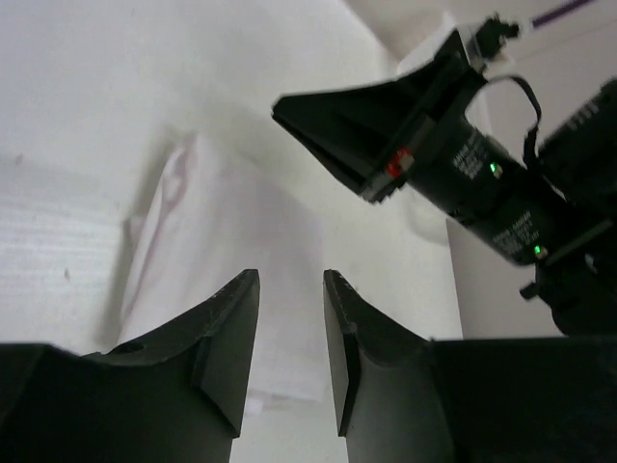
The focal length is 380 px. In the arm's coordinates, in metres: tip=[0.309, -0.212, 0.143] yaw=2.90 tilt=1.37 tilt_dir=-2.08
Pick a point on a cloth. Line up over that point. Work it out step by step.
Cloth: at (217, 222)
Going straight down, the gripper lands at: (127, 312)
Gap right in the picture ≈ 0.059 m
Gap up in the picture ≈ 0.075 m
Picture right, in the arm's axes = (cos(yaw), sin(yaw)) = (cos(2.90), sin(2.90)) = (-0.971, 0.239)
Picture up, in the arm's axes = (-sin(yaw), cos(yaw)) = (-0.239, -0.971)
Move = gap right × picture right + gap up × picture up = 0.059 × (-0.971, 0.239) + 0.075 × (-0.239, -0.971) = (-0.075, -0.059) m
New position = tip + move = (0.309, -0.212) + (-0.075, -0.059) = (0.234, -0.271) m
Length of the move = √((-0.075)² + (-0.059)²) = 0.095 m
Lined up to begin with (within 0.02 m)? 0.095 ≥ 0.02, so no
